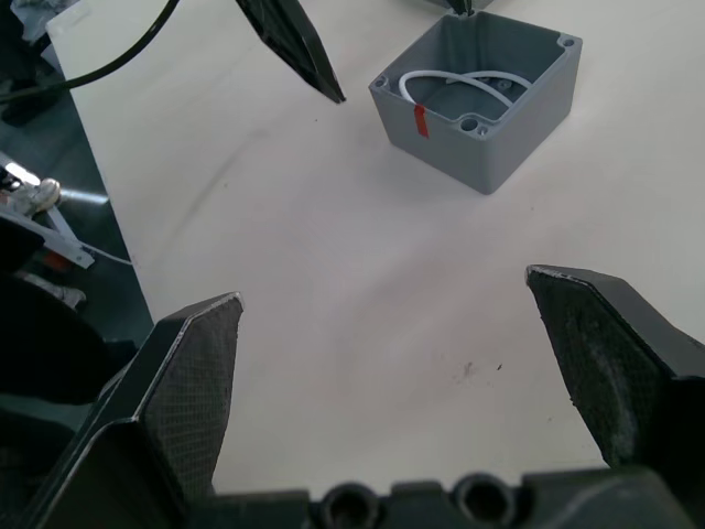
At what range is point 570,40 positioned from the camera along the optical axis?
0.609 ft

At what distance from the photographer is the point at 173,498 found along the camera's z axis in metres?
0.06

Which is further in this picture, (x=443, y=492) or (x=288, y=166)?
(x=288, y=166)

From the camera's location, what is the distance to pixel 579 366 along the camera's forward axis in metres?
0.08

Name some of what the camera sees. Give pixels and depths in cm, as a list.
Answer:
- box (475, 103): 23.8 cm

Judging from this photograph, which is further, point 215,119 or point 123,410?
point 215,119

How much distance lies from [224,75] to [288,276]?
0.19 metres

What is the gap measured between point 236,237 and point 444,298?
0.404 ft

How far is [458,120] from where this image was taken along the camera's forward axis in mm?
187

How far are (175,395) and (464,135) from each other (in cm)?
15.9

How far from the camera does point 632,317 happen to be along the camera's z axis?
2.66 inches

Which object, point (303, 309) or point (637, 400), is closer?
point (637, 400)

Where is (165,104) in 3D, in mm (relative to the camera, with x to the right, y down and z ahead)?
(-143, -120, 325)

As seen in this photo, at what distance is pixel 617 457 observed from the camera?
70mm

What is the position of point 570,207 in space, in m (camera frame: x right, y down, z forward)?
(0.101, -0.025, 0.198)

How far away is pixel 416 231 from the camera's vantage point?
8.41 inches

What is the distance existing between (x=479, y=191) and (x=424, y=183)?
0.03 m

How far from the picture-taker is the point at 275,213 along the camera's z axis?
0.24 metres
